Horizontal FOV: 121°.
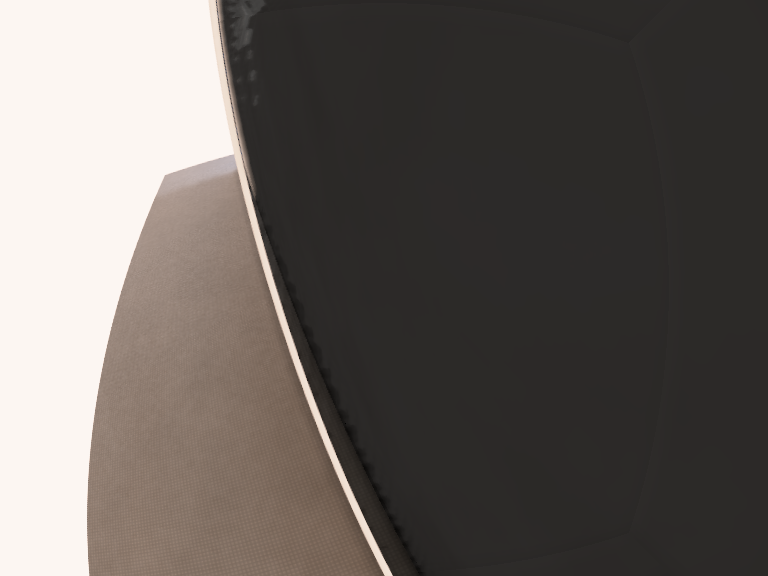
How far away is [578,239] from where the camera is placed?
91 millimetres

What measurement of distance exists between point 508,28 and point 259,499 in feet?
3.764

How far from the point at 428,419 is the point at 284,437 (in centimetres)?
96.4

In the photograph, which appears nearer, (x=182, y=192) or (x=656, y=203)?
(x=656, y=203)

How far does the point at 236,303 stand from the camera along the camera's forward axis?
64.85 inches

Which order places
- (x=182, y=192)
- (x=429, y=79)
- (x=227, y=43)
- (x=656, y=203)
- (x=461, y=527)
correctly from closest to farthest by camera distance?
(x=656, y=203)
(x=429, y=79)
(x=461, y=527)
(x=227, y=43)
(x=182, y=192)

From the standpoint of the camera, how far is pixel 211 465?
38.68 inches

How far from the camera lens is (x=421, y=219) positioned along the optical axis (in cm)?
17.9

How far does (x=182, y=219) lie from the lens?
2539mm

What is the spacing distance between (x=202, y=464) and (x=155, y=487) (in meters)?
0.195

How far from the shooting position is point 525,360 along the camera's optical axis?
13.1 centimetres

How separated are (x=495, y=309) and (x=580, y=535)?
0.110 metres

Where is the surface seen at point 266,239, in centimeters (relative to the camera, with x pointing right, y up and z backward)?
(-72.1, 29.8, -213.4)

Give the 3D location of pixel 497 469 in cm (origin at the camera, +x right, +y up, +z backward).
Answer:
(6.3, -10.1, -17.8)

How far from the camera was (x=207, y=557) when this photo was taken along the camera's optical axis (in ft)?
2.414

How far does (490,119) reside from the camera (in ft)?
0.353

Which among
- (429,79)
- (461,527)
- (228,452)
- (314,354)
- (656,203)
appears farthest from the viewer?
(314,354)

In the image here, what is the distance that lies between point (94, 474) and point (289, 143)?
1338 millimetres

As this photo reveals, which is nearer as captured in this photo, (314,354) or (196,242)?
(314,354)

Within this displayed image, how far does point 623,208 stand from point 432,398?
197 mm

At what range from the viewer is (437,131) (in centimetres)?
13.9

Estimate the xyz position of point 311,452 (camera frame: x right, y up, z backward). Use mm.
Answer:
(-225, -511, -1032)

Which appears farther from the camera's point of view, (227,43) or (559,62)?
(227,43)
